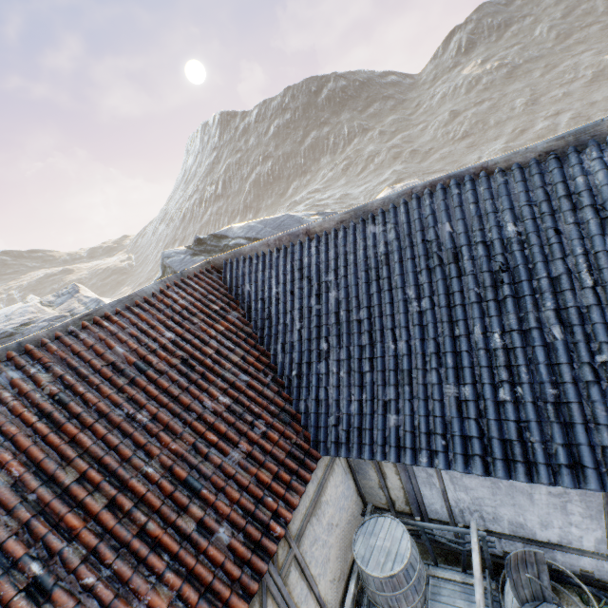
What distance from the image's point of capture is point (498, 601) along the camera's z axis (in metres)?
4.53

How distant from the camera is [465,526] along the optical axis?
505cm

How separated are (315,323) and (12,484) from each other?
4.10m

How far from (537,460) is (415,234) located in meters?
3.14

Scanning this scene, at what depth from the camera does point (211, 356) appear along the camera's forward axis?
5199 mm

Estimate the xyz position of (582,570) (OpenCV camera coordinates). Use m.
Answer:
(4.04, 3.87, 4.41)

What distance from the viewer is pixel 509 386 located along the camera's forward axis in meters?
3.48

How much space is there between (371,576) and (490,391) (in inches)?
129

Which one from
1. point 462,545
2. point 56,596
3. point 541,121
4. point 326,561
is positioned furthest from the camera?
point 541,121

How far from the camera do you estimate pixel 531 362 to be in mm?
3467

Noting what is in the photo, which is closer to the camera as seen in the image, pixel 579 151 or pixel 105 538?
pixel 105 538

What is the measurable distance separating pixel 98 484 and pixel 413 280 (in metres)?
4.62

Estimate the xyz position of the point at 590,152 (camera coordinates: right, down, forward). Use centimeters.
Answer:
(344, -182, 365)

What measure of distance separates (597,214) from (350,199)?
162ft

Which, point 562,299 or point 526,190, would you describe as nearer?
point 562,299

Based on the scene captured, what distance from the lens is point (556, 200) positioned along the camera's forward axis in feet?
12.3

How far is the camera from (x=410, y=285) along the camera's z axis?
4.45m

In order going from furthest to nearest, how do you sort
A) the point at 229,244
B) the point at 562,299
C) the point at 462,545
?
the point at 229,244 → the point at 462,545 → the point at 562,299

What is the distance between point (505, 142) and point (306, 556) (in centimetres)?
5665

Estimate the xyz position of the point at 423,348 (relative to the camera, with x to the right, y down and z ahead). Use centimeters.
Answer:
(163, 60, 416)

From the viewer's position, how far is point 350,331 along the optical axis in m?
4.86

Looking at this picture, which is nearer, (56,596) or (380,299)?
(56,596)

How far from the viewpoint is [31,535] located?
2883 mm
